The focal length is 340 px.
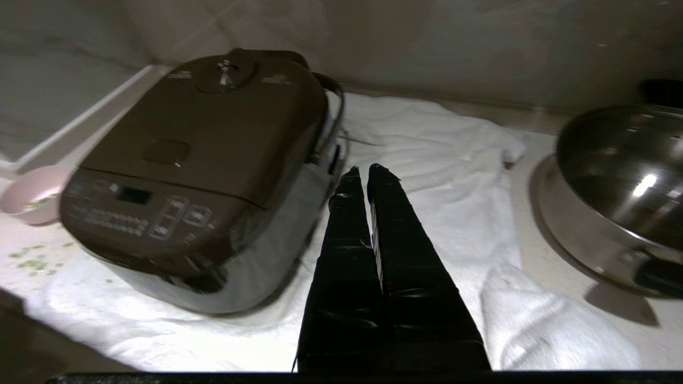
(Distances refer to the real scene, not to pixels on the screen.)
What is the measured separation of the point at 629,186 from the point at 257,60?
1.811 ft

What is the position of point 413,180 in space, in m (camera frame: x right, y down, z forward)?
(0.114, -0.024, 0.556)

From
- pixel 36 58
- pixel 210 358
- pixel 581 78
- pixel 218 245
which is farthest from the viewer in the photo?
pixel 36 58

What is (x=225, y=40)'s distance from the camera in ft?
2.508

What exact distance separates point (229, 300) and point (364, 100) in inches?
18.78

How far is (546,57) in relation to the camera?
540 millimetres

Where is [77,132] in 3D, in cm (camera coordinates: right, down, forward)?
(-58.4, -14.0, 75.4)

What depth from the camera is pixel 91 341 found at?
1.493ft

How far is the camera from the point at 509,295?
0.394 meters

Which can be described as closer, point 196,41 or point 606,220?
point 606,220

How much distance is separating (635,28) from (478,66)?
0.675 ft

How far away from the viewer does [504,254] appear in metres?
0.464

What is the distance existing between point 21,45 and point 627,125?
1041mm

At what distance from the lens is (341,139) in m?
0.646

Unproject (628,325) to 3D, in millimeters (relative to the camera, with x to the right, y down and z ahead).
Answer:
(332, 151, 398)

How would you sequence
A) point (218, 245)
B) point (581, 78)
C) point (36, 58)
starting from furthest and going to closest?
point (36, 58), point (581, 78), point (218, 245)

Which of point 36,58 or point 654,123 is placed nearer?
point 654,123

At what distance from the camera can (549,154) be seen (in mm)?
571

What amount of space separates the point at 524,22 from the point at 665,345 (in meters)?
0.457

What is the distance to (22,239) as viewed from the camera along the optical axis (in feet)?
1.950

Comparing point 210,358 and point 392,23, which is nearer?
point 210,358

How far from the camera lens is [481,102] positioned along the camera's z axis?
0.641 metres

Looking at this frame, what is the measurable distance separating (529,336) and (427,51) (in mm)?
475
